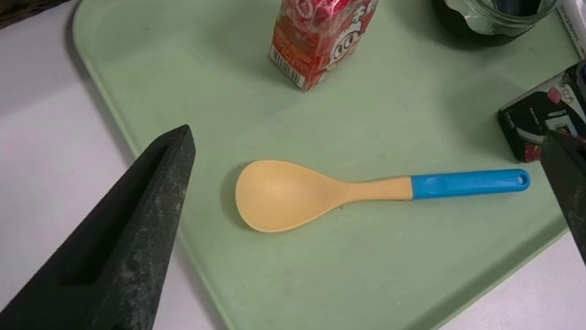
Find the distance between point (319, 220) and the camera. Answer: about 275 mm
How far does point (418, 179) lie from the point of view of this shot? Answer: about 275 mm
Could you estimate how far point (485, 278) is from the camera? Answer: about 281 mm
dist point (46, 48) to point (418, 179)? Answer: about 229 mm
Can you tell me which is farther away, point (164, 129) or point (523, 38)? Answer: point (523, 38)
